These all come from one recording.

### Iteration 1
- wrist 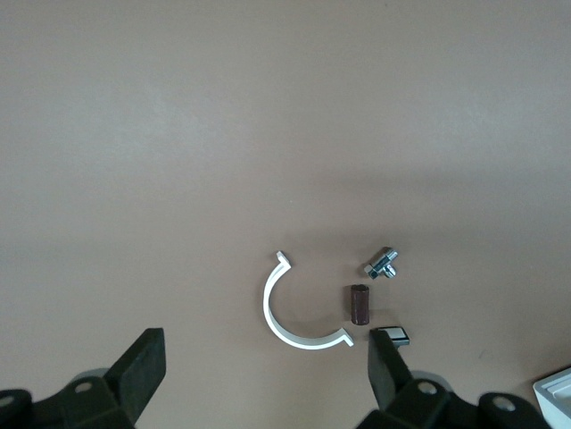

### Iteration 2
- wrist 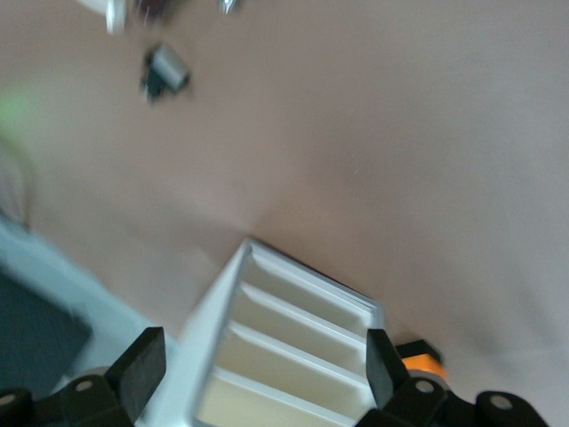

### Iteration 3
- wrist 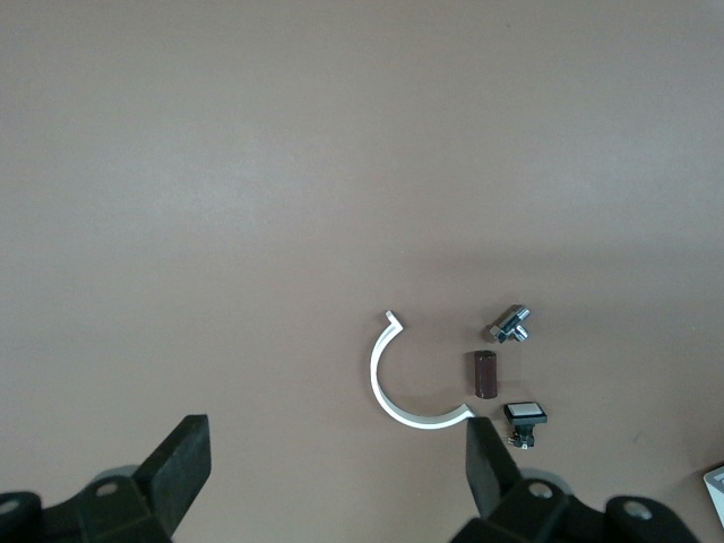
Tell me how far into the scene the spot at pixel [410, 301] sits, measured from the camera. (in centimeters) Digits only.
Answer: 60.5
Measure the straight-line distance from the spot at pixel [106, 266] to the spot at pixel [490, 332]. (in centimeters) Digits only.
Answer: 53.5
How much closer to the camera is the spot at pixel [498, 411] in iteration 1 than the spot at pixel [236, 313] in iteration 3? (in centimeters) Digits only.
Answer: 51.2
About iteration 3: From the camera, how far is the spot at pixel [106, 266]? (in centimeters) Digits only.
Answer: 59.4
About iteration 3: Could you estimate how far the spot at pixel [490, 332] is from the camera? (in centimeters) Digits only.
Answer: 61.2
